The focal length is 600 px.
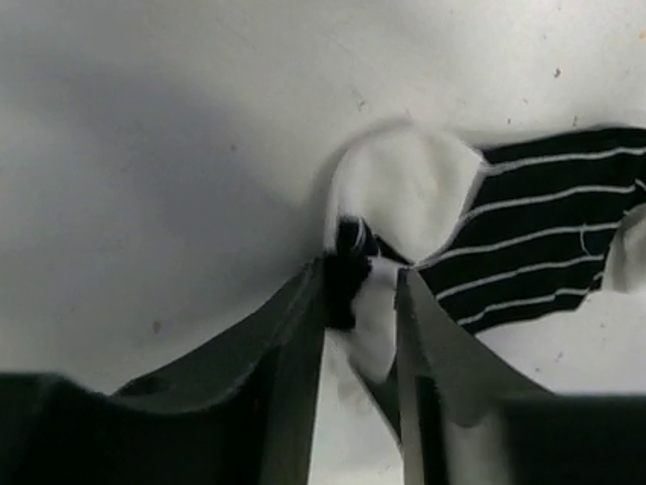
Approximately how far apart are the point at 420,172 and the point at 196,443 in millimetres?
128

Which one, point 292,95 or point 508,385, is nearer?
point 508,385

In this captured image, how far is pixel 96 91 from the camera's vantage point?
0.12 metres

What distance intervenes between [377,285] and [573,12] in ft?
0.34

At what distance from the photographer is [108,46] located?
0.12m

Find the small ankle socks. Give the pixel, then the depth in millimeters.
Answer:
(552, 236), 217 millimeters

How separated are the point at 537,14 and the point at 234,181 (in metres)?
0.10

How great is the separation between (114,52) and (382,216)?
86mm

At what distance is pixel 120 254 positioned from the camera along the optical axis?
14.2 centimetres

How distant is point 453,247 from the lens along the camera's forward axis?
19.3cm

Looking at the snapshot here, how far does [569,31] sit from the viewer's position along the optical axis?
0.581 feet

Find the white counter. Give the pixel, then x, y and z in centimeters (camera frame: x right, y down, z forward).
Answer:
[128, 22], at (-3.7, -4.2, 11.5)

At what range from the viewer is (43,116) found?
0.12 m

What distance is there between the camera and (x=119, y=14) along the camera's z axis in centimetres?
11.4

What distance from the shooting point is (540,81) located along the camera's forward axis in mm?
183

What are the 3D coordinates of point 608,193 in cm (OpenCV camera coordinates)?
(11.2, -1.9, 22.1)

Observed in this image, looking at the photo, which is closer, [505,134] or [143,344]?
[143,344]

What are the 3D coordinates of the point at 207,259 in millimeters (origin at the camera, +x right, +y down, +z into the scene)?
(-29, 4, 155)

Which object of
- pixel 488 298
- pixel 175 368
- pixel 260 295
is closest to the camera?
pixel 175 368
